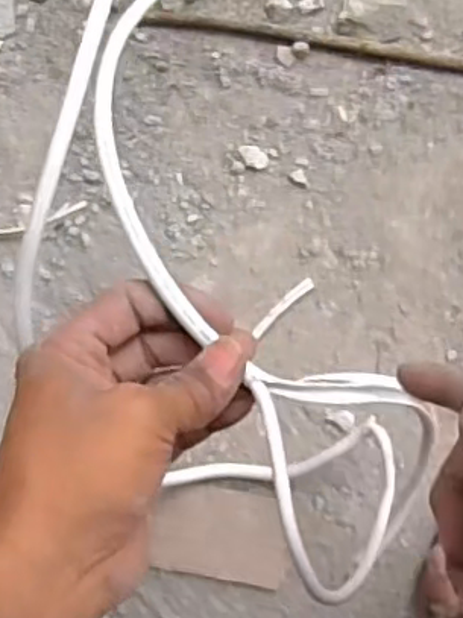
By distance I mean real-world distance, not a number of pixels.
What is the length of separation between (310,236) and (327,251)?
0.015 meters

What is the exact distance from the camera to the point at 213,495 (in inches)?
22.16

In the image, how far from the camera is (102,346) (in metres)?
0.359

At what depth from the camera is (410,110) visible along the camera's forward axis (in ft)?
1.775

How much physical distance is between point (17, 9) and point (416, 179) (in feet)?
0.948

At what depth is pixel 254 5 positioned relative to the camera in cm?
54.1

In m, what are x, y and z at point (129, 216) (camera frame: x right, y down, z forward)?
(-0.044, -0.041, 0.366)

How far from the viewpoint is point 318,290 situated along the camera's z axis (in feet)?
1.822

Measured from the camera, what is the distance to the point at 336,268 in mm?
553

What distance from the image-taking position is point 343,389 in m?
0.375

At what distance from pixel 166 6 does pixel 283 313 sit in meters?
0.216

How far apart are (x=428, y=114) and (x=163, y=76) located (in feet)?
0.577

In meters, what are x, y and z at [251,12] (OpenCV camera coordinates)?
(0.013, -0.196, 0.542)

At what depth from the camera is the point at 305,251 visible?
1.811 ft

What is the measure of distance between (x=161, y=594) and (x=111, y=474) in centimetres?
29.6

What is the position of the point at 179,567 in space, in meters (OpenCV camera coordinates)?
(-0.034, 0.164, 0.568)

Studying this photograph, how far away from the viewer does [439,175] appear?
0.541m

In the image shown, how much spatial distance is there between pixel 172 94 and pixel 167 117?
0.61 inches
